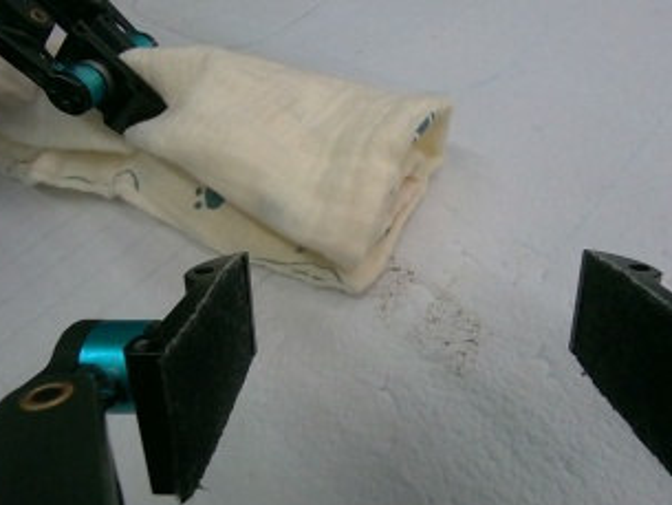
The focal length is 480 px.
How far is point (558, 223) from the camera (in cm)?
16.8
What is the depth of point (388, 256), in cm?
16.8
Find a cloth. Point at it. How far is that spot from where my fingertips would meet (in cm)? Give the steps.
Where the fingertips would meet: at (400, 292), depth ≈ 11.2 cm
Cloth: at (283, 162), depth ≈ 15.6 cm
Forward = object depth − fingertip depth = 15.6 − 11.2 = 4.4 cm
Right of the fingertips ≈ -3.5 cm
Down from the fingertips ≈ -4.0 cm
Distance = √(forward² + right² + down²) = √(4.4² + (-3.5)² + (-4.0)²) = 6.9 cm
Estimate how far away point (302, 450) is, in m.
0.135
